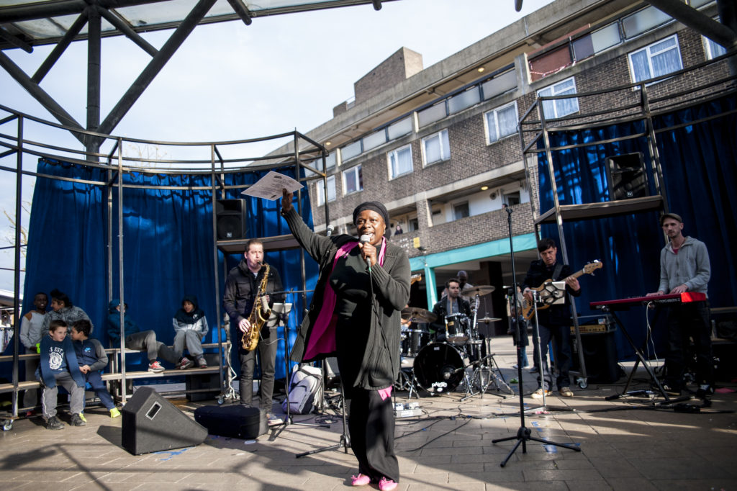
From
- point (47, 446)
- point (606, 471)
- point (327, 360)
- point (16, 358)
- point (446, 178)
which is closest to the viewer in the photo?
point (606, 471)

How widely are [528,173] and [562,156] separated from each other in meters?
0.63

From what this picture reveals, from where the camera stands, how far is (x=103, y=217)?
7426 millimetres

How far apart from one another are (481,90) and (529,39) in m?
2.51

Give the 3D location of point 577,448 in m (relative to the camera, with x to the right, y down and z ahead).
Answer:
(1.51, 1.46, 3.35)

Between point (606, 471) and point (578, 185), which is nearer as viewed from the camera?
point (606, 471)

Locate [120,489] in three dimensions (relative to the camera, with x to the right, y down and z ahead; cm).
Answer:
(-168, 166, 315)

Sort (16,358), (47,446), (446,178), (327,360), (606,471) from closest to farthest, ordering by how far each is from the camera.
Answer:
(606,471) < (47,446) < (16,358) < (327,360) < (446,178)

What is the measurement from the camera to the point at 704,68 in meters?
13.0

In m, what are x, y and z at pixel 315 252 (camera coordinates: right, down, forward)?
(-0.38, 0.05, 3.36)

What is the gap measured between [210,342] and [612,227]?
23.0ft

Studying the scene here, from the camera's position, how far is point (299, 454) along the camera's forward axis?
3.71 meters

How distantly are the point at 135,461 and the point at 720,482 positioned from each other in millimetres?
4130

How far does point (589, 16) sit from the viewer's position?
659 inches

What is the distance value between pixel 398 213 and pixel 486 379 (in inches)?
627

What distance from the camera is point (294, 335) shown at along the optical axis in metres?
7.84

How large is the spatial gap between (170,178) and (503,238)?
1302 cm

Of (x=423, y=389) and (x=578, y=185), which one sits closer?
(x=423, y=389)

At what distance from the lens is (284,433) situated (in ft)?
15.2

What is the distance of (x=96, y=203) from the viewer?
741 cm

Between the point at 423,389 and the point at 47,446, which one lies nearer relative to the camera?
the point at 47,446

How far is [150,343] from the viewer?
6863 millimetres

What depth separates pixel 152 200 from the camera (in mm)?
7793
